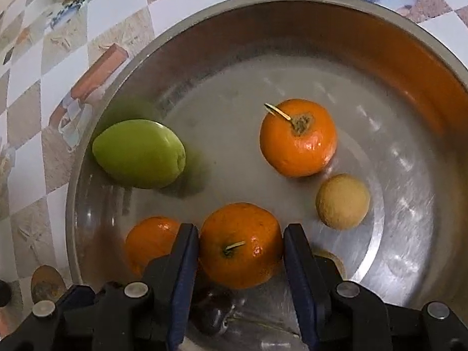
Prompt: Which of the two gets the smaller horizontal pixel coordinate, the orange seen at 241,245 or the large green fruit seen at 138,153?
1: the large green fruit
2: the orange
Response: 1

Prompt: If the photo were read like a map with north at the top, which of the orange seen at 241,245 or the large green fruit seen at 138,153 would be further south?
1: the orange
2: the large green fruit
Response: 1

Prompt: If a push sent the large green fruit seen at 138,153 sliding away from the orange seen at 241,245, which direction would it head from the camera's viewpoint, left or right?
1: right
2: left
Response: 2

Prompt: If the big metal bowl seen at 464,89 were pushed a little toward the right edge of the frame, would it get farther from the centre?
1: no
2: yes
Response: 2

